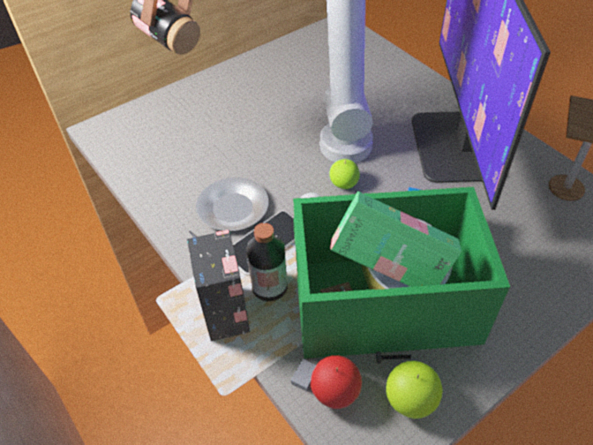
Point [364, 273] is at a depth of 100.9 cm.
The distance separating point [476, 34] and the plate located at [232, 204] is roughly 56.7 cm.
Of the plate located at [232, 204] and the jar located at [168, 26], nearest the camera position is the jar.
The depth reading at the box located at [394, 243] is 85.2 cm.
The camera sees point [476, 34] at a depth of 108.9 cm.
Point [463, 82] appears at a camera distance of 118.0 cm.
